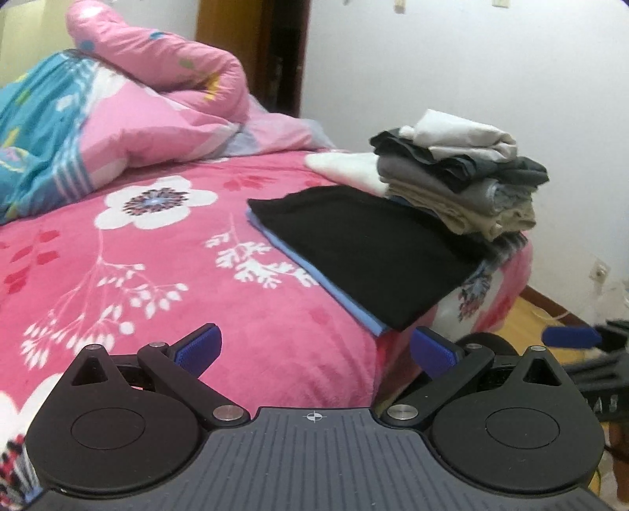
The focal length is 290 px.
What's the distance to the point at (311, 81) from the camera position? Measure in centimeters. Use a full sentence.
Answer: From where the picture was taken, the point at (311, 81) is about 191.0 centimeters away.
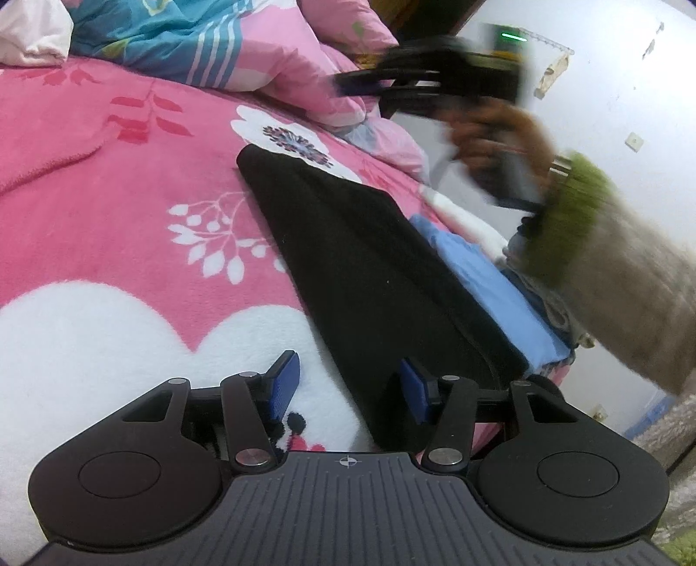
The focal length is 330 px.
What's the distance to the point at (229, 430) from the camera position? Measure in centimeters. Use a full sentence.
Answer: From where the picture was taken, the point at (229, 430) is about 6.9 centimeters away.
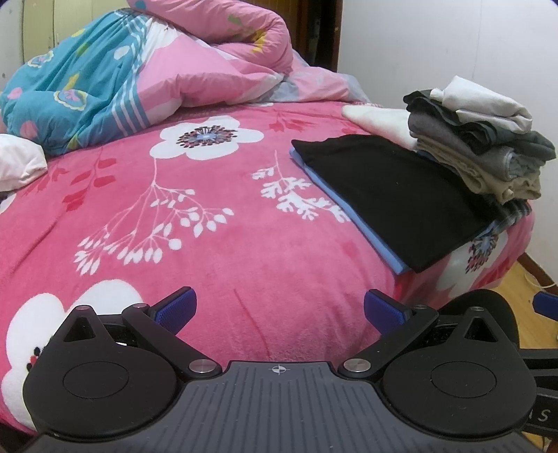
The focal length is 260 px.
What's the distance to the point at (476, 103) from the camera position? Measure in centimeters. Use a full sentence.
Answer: From where the picture was taken, the point at (476, 103) is about 26.3 centimeters away.
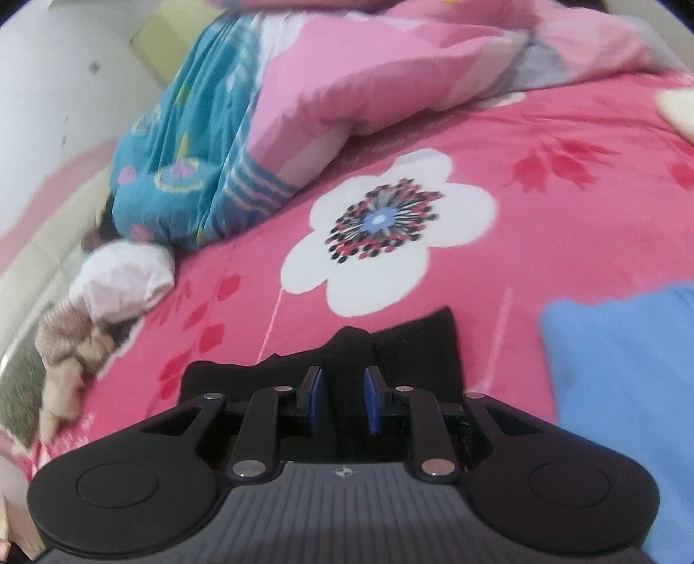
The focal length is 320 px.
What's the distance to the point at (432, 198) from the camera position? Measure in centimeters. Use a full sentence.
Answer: From where the picture was taken, the point at (432, 198) is about 31.3 centimeters away.
